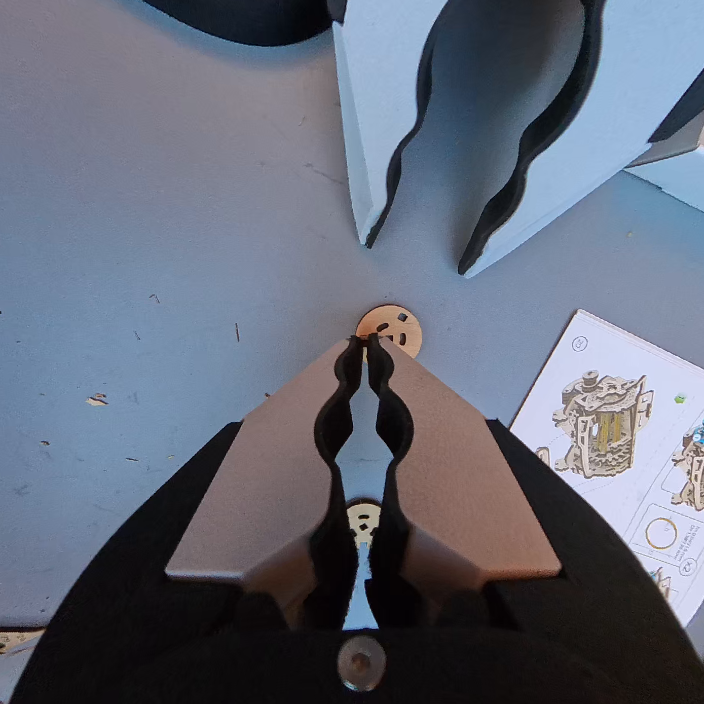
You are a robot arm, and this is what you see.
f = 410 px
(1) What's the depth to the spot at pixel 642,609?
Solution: I'd say 0.055 m.
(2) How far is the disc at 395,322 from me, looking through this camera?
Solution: 0.157 m.
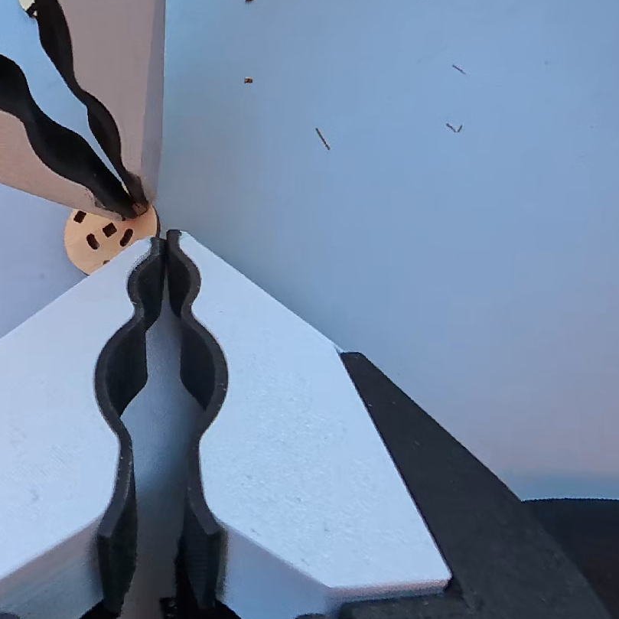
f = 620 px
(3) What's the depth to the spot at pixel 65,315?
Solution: I'd say 0.098 m.
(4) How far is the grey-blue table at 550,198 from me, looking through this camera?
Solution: 0.153 m.
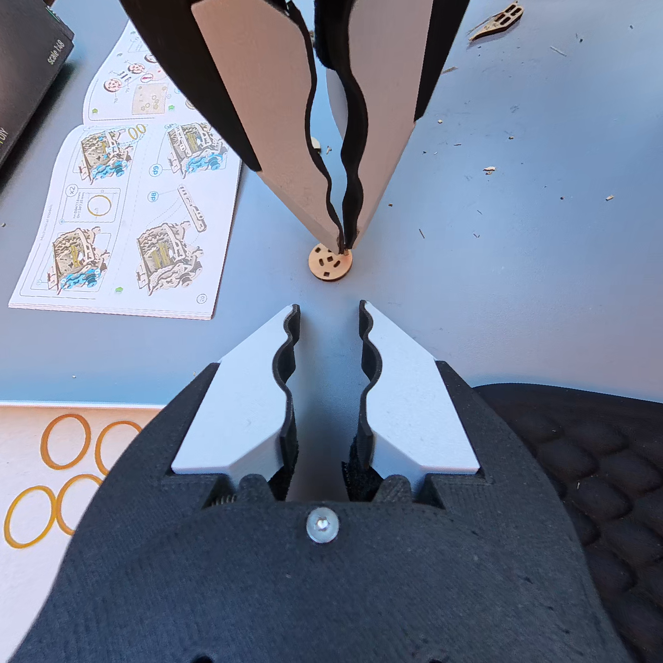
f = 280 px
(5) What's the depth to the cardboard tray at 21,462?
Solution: I'd say 0.152 m.
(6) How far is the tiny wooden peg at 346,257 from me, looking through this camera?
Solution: 0.162 m.
